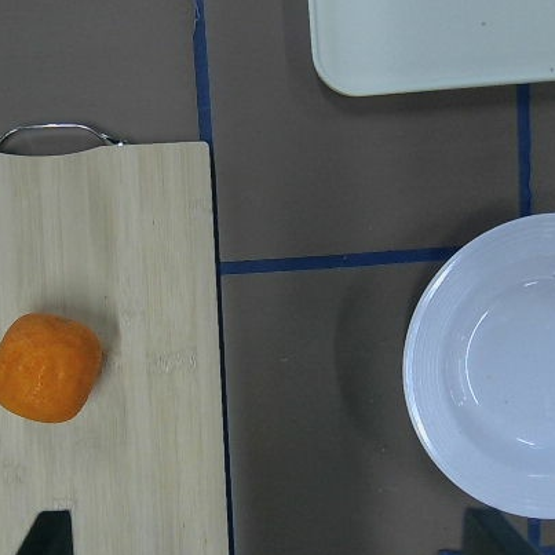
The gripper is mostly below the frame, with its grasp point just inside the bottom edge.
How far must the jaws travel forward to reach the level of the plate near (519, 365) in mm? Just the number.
337
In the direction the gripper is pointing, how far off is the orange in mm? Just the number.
277
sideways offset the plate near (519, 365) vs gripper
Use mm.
right 233
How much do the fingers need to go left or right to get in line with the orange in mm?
left 118
